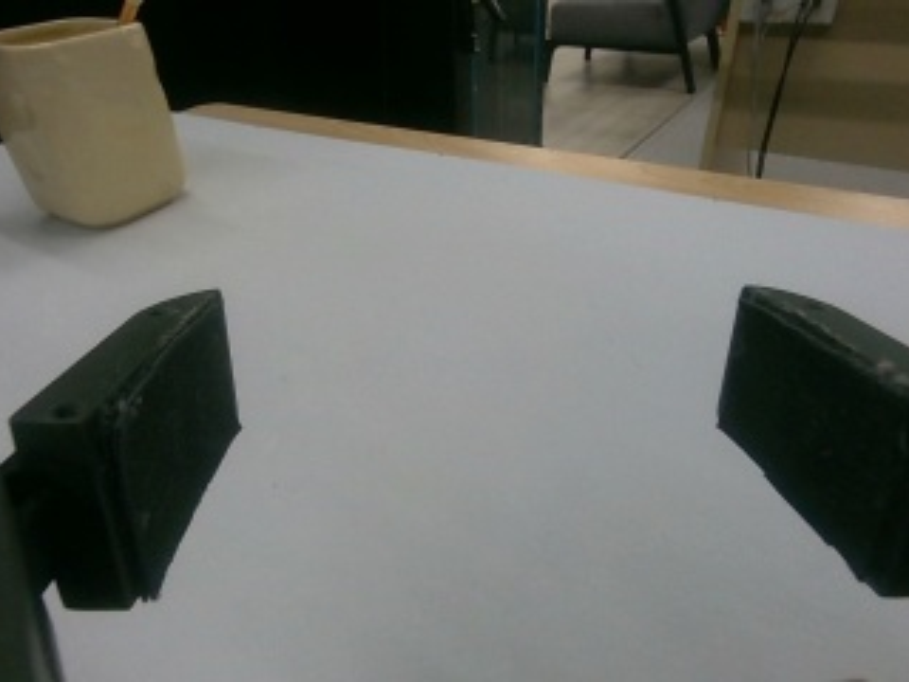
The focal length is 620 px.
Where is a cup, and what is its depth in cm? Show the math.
Position in the image: (80, 123)
Opposite edges: (5, 143), (162, 94)
Size in the image = sqrt((162 - 5)^2 + (143 - 94)^2) = 164 px
Real size ≈ 9.9 cm
Distance from the camera = focal length * real size / size in the image = 620 * 9.9 / 164 = 37.4 cm
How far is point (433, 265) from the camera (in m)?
0.334
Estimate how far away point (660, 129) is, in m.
2.693
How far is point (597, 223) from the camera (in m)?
0.364
